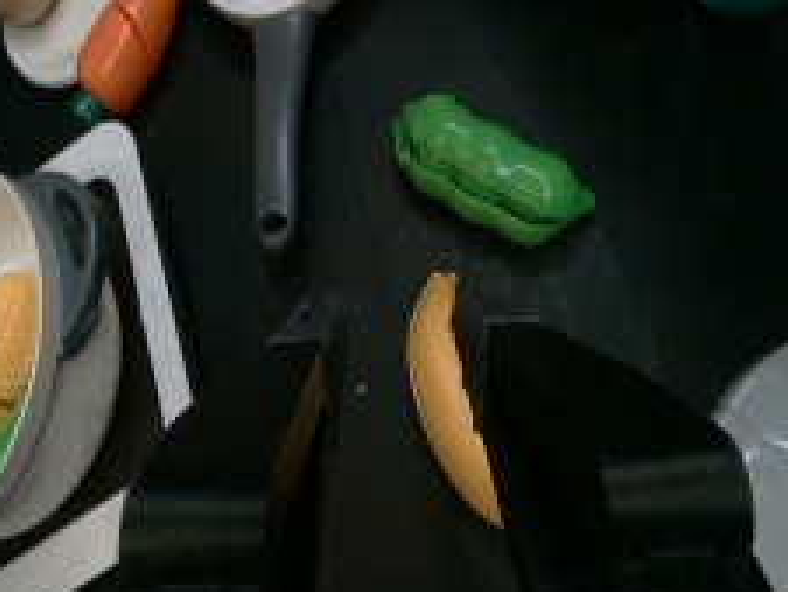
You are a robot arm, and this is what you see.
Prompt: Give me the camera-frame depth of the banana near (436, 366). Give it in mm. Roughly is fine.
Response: 221 mm

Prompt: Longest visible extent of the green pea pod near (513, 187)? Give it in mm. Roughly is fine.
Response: 86 mm

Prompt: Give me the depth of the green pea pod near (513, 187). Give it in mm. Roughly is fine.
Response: 229 mm

